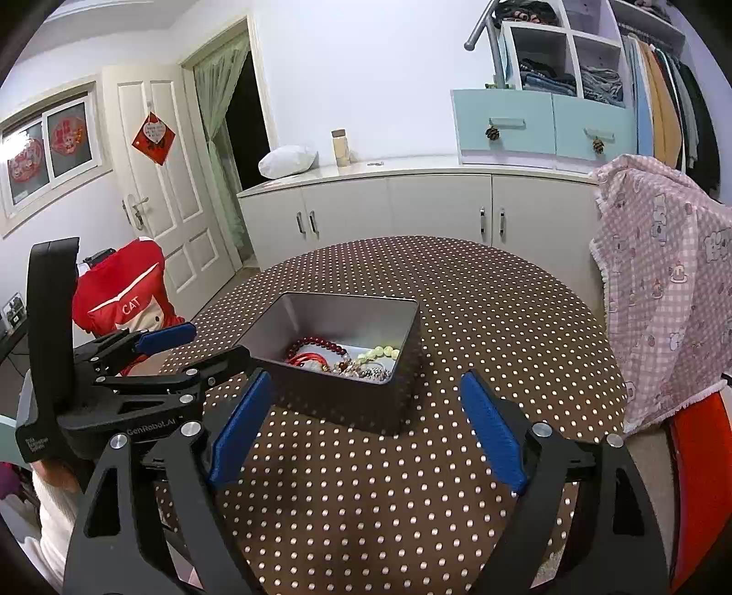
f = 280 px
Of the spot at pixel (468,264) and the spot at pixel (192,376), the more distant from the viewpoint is the spot at pixel (468,264).
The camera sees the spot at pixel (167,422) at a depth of 92 mm.
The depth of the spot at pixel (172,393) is 109 mm.
